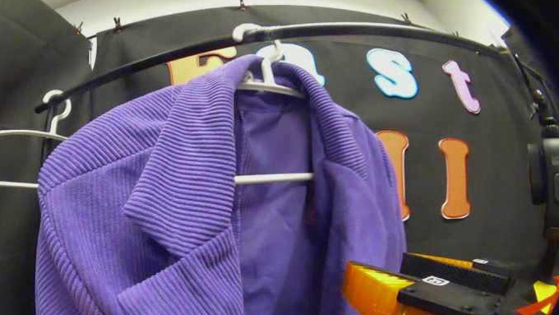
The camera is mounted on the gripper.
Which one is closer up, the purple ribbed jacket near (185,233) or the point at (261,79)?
the purple ribbed jacket near (185,233)
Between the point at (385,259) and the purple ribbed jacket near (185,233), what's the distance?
about 22.6 cm
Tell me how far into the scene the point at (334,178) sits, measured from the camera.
about 22.9 cm
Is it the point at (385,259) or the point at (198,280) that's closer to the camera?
the point at (198,280)
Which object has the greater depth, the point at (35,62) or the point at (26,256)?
the point at (35,62)
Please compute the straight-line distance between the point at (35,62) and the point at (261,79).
about 78.6 cm
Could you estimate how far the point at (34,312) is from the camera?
about 30.7 cm
